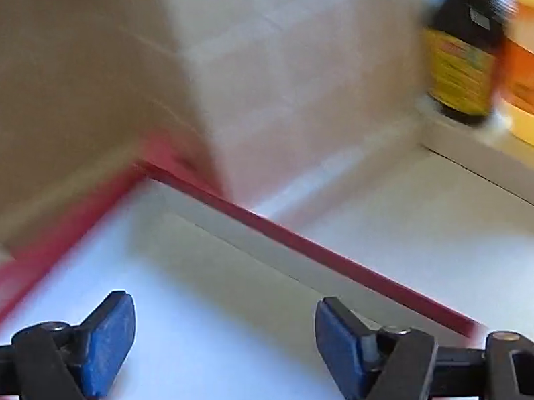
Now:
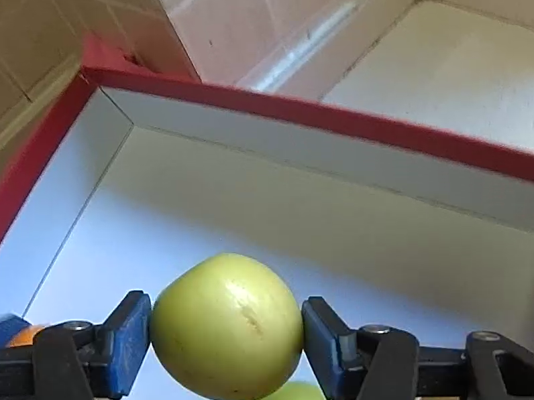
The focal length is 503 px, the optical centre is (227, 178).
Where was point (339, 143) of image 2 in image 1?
[308, 262]
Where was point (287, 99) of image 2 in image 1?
[285, 229]
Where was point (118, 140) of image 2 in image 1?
[157, 219]
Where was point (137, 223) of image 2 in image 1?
[158, 285]
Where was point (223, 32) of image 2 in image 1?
[253, 158]
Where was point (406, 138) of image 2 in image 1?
[350, 269]
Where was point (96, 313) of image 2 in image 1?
hidden
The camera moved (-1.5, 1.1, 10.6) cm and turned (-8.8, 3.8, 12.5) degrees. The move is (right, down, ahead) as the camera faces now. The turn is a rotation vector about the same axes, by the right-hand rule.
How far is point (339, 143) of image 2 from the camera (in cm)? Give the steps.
Same point in image 1: (308, 262)
Lens distortion: small
Without the rotation = (308, 262) rotated by (8.8, -3.8, -12.5) degrees = (281, 169)
Disparity in x = 281 - 339 = -58 px
Pixels from centre = 281 - 227 = 54 px
Depth = (focal length * move right - pixels from centre * move ahead) / disparity = (503 * (-1.5) - 54 * 10.6) / (-58) = (-754.5 - 572.4) / (-58) = -1326.9 / (-58) = 22.9 cm
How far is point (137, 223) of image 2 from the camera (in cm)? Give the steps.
Same point in image 1: (158, 285)
Lens distortion: small
Without the rotation = (158, 285) rotated by (8.8, -3.8, -12.5) degrees = (142, 223)
Disparity in x = 142 - 137 = 5 px, too small to triangulate
Estimated depth ~ 31.6 cm
